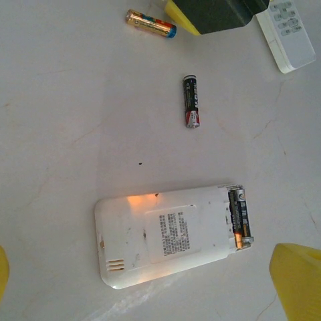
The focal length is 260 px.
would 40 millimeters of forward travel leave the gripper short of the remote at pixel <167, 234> yes
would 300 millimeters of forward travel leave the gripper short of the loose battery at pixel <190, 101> no
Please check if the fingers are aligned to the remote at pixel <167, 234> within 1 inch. no
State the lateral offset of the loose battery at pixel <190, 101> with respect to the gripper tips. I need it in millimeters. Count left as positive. -43
